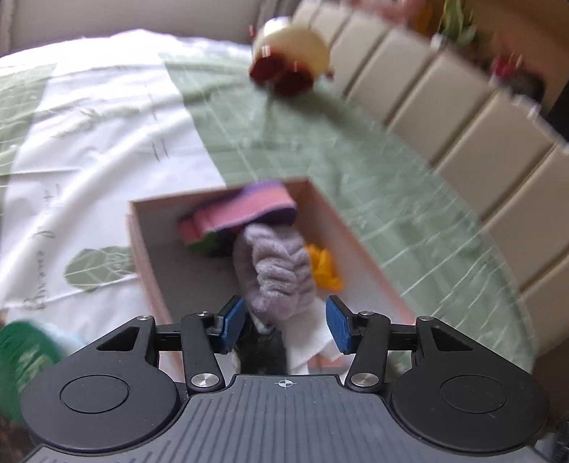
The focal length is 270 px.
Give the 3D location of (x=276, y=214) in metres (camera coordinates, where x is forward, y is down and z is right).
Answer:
(0.242, -0.015, -0.007)

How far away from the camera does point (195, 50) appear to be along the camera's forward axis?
0.718 meters

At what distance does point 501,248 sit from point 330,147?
45.3cm

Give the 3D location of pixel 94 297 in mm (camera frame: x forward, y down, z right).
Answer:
(188, 57, -165)

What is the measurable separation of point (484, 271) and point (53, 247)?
692 millimetres

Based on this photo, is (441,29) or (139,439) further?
(441,29)

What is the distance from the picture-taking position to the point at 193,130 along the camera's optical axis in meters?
0.398

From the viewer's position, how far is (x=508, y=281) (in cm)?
45.4

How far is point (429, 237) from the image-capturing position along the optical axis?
445 millimetres

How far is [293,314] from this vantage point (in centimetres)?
21.4

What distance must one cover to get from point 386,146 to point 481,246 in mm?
351

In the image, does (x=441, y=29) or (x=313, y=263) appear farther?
(x=441, y=29)

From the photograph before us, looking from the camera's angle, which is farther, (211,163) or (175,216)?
(211,163)

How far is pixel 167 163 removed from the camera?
328 millimetres

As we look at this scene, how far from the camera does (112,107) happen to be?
0.365m

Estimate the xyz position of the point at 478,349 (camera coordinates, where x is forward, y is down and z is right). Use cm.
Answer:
(6.2, 3.6, 6.0)

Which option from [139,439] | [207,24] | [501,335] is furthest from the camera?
[207,24]

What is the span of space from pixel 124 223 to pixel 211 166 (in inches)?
5.96

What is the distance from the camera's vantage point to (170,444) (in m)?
0.037

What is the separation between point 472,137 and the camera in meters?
0.494

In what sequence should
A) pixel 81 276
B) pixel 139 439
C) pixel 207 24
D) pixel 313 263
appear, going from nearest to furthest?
1. pixel 139 439
2. pixel 81 276
3. pixel 313 263
4. pixel 207 24

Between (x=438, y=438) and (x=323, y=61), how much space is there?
0.793 meters

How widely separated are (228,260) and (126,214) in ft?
0.405
